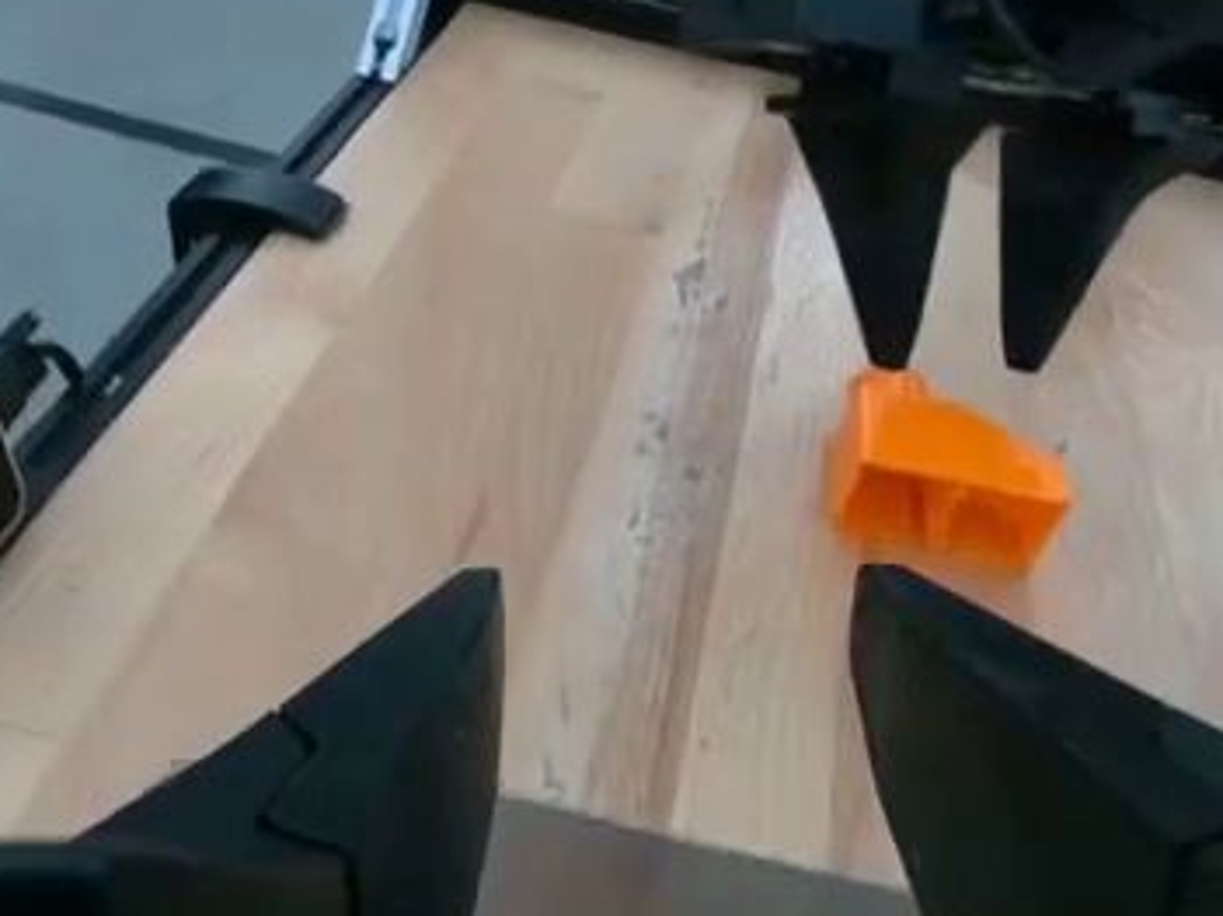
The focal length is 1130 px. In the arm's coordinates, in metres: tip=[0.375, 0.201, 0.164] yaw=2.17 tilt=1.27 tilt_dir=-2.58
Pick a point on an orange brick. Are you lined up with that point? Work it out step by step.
Orange brick: at (945, 468)
Spot straight below the gripper: below the picture
Offset right in the picture ~ 0.112 m
Offset up in the picture ~ 0.177 m
Picture right, in the arm's axes = (cos(yaw), sin(yaw)) = (cos(2.17), sin(2.17)) = (-0.564, 0.826)
Picture up, in the arm's axes = (-sin(yaw), cos(yaw)) = (-0.826, -0.564)
Move = offset right * picture right + offset up * picture up = 0.112 * (-0.564, 0.826) + 0.177 * (-0.826, -0.564) = (-0.209, -0.007) m
Goal = tip + move = (0.375, 0.201) + (-0.209, -0.007) = (0.166, 0.194) m
Distance to move = sqrt((-0.209)**2 + (-0.007)**2) = 0.209 m
Lined up (within 0.02 m)? 0.209 >= 0.02, so no
